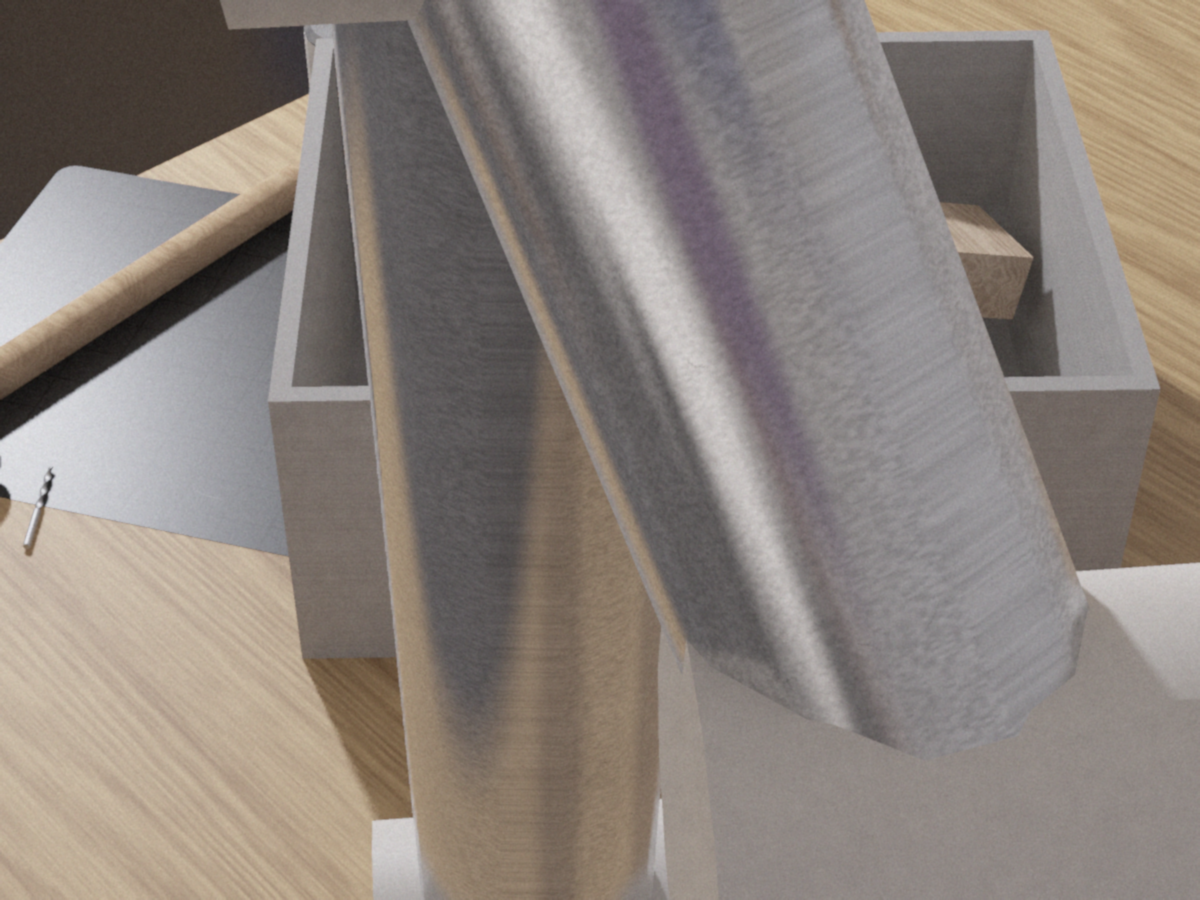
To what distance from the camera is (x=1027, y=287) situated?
124.9cm

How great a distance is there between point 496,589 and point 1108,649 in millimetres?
180

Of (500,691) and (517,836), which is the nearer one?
(500,691)

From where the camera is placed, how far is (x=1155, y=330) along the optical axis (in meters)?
1.309

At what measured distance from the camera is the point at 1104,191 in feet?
4.625

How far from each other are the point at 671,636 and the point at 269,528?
0.777 m

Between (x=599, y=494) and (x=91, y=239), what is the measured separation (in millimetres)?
908

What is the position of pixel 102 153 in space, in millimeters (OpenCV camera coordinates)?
(-661, -394, 2986)

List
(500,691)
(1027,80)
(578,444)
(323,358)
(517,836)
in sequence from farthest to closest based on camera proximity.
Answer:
(1027,80) → (323,358) → (517,836) → (500,691) → (578,444)

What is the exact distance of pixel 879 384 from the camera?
15.53 inches

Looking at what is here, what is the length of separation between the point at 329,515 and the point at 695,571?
65.7cm

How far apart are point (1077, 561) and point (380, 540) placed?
33.5 centimetres

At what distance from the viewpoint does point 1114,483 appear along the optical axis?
1.049 m

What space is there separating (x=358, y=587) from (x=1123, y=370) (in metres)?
0.376

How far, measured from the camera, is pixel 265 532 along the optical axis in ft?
3.887

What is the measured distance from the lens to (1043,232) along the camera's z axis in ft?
3.955

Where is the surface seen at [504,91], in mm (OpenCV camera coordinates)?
(-17, -62, 390)

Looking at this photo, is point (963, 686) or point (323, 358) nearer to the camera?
point (963, 686)

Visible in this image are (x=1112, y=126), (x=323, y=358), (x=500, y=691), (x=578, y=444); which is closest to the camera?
(x=578, y=444)

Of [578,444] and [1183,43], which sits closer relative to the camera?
[578,444]

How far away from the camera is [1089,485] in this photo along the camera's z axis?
1.050 m

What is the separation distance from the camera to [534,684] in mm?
592

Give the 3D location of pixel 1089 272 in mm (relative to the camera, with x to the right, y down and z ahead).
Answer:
(240, -87, 1102)
